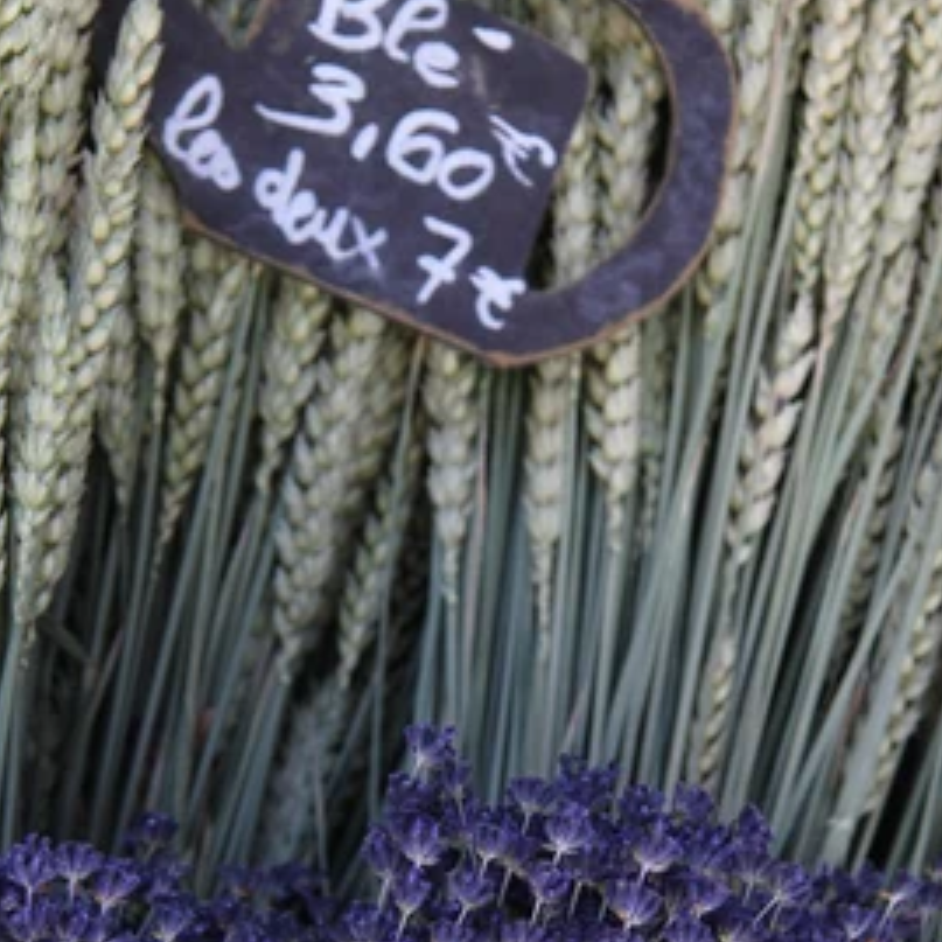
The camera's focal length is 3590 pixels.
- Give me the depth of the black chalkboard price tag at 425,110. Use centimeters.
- 59.3 cm.
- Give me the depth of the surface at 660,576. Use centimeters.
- 59.9 cm.
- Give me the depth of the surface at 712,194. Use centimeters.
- 59.3 cm.
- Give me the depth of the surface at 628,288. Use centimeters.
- 59.1 cm.
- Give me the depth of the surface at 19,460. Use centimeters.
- 56.9 cm.
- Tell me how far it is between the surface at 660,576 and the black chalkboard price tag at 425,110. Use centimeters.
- 8.6 cm.
